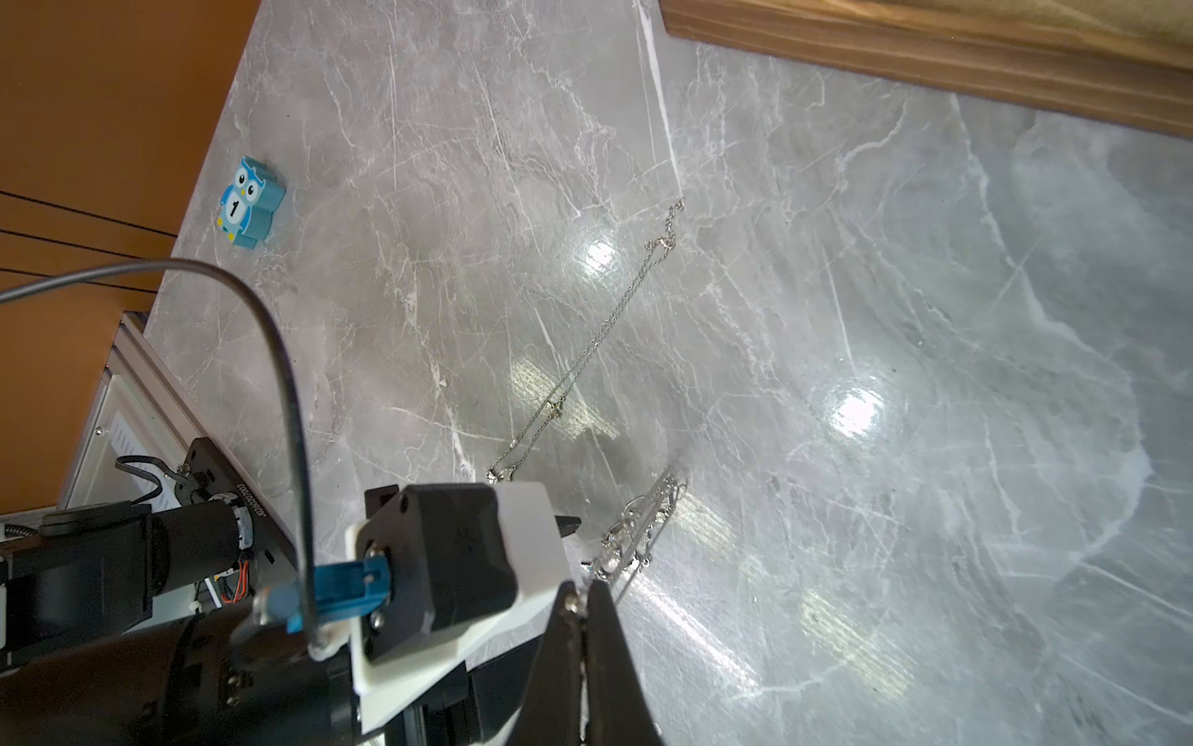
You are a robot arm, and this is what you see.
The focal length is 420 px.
width of the blue owl block in scene: 56 mm
the blue owl block distance from viewpoint: 390 mm
